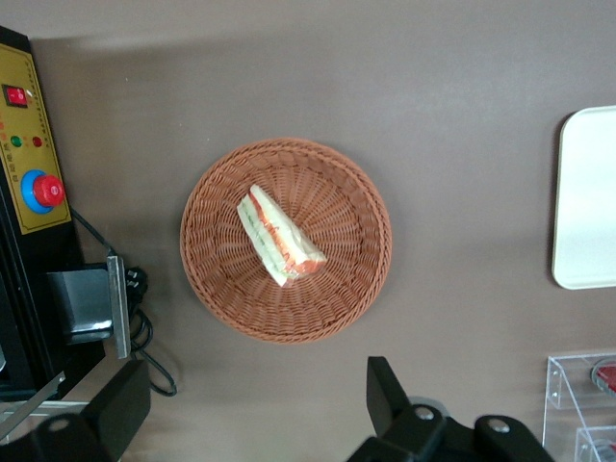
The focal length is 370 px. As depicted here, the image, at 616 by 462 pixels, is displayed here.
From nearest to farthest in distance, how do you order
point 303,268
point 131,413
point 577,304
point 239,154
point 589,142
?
point 131,413
point 303,268
point 239,154
point 589,142
point 577,304

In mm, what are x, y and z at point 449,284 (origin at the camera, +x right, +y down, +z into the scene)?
(217, 75, 580)

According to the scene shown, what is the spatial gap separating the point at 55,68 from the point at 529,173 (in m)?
0.694

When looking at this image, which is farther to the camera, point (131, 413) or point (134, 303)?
point (134, 303)

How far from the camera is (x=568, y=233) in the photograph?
553 mm

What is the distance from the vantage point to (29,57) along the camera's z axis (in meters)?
0.497

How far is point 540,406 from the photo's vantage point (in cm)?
62.1

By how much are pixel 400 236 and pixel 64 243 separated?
0.496 meters

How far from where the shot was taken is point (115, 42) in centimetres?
51.4

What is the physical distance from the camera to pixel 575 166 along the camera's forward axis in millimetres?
532

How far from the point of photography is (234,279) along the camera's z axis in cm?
57.8

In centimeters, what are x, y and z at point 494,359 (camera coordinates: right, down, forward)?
(29.9, 20.1, 60.5)

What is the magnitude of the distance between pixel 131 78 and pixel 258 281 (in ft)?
1.129

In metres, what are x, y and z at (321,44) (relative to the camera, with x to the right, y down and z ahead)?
(0.015, -0.262, 0.509)

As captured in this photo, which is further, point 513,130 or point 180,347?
point 180,347

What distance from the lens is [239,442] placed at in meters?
0.651

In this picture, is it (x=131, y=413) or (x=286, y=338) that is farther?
(x=286, y=338)

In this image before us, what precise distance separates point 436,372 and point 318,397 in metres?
0.201

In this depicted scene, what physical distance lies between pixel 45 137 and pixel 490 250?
662 mm

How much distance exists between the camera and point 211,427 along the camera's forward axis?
25.43 inches

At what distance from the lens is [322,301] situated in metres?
0.576

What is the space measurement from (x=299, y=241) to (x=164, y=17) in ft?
1.174

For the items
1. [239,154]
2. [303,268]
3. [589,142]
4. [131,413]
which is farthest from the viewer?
[589,142]
